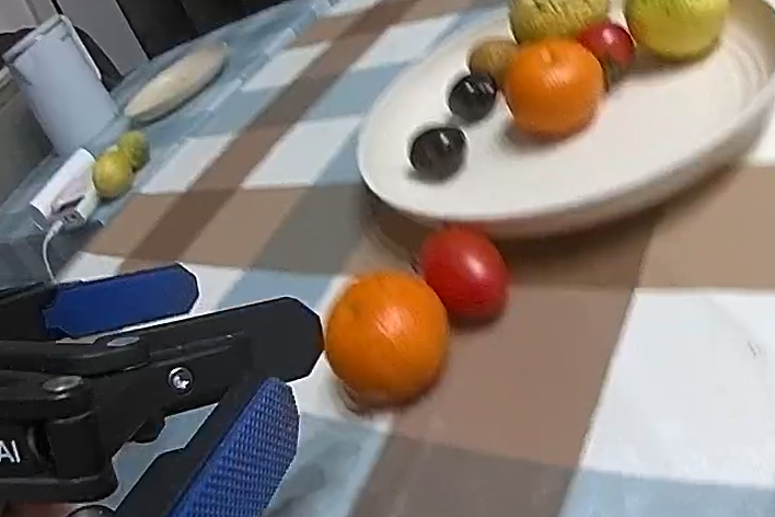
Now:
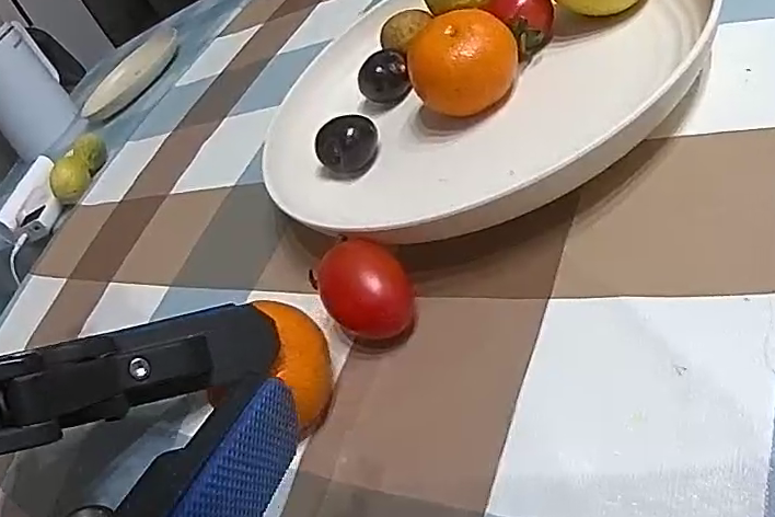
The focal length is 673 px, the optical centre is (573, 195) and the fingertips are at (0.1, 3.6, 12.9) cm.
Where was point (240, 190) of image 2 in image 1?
[319, 188]
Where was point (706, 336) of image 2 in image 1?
out of view
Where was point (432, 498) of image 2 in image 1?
[528, 457]
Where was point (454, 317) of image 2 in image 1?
[544, 303]
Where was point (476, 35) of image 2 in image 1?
[571, 62]
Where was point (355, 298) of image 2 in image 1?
[459, 277]
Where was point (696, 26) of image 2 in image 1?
[764, 71]
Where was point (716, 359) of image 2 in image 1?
out of view
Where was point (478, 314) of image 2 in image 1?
[567, 302]
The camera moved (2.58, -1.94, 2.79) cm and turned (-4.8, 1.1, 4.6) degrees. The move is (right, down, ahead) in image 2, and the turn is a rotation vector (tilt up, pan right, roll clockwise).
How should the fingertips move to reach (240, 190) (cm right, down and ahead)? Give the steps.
Same point in image 1: (319, 188)
Lens distortion: too large to triangulate
Estimated depth ≈ 31.9 cm
Right of the camera ≈ -17.3 cm
Down from the camera ≈ -0.3 cm
Offset = (right, down, depth) - fingertips = (-17.3, -0.3, 31.9) - (0.1, 3.6, 12.9) = (-17.4, -3.9, 19.0) cm
Would closing now pinch that exact spot? no
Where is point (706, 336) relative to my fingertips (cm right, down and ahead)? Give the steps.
Same point in image 1: out of view, so can't triangulate
Estimated depth ≈ 17.5 cm
Right of the camera ≈ 3.6 cm
Down from the camera ≈ 3.8 cm
Offset = (right, down, depth) - fingertips = (3.6, 3.8, 17.5) - (0.1, 3.6, 12.9) = (3.5, 0.2, 4.6) cm
Would closing now pinch that exact spot? no
